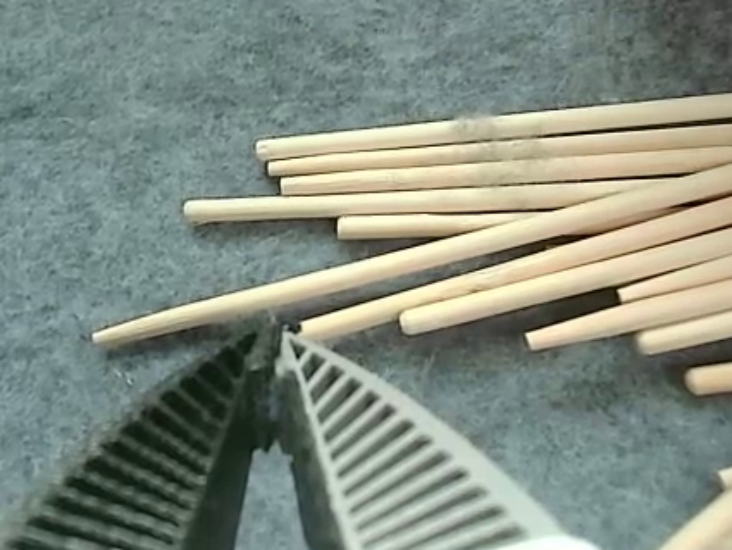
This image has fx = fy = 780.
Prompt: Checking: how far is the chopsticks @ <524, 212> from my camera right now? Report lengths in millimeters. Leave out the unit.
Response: 181

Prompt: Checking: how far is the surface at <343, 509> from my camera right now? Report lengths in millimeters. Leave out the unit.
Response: 93

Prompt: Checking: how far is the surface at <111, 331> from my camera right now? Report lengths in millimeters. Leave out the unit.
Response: 186

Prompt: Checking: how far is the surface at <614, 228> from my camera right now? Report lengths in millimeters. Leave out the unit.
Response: 175

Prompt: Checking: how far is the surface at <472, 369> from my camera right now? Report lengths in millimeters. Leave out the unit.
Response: 174

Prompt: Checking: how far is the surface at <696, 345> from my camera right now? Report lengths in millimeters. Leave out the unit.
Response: 168

